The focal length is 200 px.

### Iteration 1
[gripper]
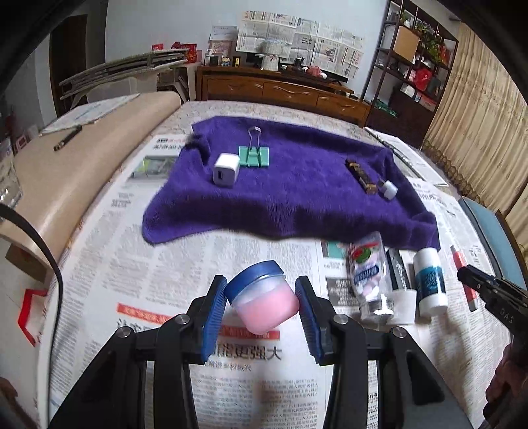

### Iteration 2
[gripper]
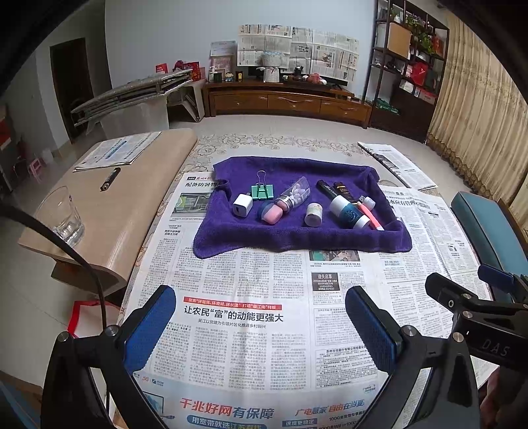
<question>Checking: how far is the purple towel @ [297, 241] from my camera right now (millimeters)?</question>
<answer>From where the picture was taken, the purple towel @ [297, 241] is about 305 millimetres away.</answer>
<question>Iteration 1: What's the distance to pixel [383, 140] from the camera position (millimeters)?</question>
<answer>The estimated depth of pixel [383, 140] from the camera is 462 millimetres.</answer>
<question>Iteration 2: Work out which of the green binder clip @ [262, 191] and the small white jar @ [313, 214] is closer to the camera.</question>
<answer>Between the green binder clip @ [262, 191] and the small white jar @ [313, 214], the one more in the foreground is the small white jar.</answer>
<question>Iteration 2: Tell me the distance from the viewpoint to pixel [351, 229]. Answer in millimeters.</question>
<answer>Relative to the camera, pixel [351, 229] sits at a depth of 298 millimetres.</answer>
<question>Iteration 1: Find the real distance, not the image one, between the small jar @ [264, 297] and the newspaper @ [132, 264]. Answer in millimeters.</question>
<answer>In the real scene, the small jar @ [264, 297] and the newspaper @ [132, 264] are separated by 131 millimetres, point to point.</answer>
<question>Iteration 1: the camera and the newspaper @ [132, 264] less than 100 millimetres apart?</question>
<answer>nope</answer>
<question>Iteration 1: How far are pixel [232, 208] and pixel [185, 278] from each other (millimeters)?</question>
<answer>distance from pixel [232, 208] to pixel [185, 278] is roughly 74 millimetres</answer>
